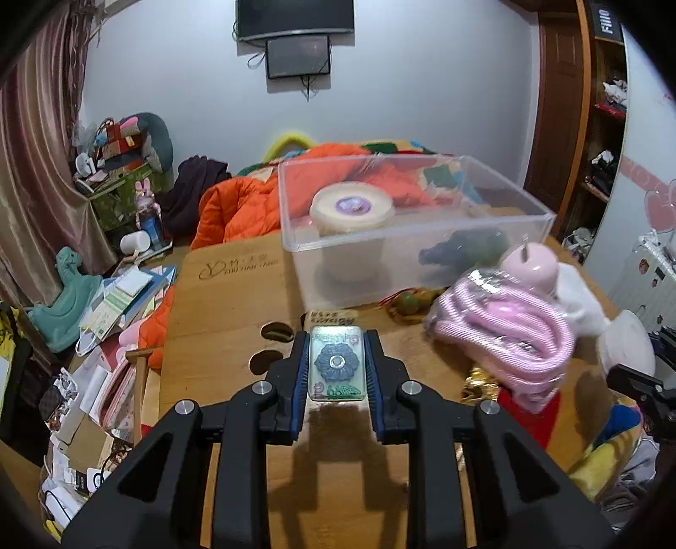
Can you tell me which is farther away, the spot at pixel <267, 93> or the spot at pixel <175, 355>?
spot at pixel <267, 93>
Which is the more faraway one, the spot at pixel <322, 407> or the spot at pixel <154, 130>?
spot at pixel <154, 130>
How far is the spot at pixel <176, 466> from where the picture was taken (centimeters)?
4.1
